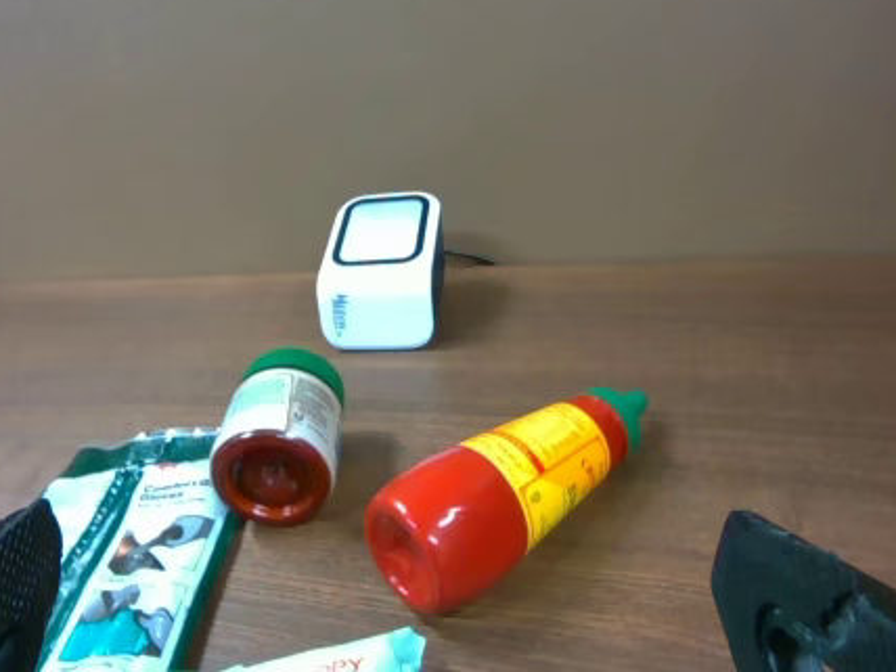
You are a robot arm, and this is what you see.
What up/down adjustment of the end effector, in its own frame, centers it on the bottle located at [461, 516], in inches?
5.0 inches down
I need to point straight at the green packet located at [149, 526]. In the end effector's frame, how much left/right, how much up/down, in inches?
5.0 inches to the left and 7.4 inches down
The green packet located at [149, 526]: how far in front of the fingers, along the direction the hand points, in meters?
approximately 0.201 meters
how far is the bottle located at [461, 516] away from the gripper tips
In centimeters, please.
approximately 19.3 centimeters
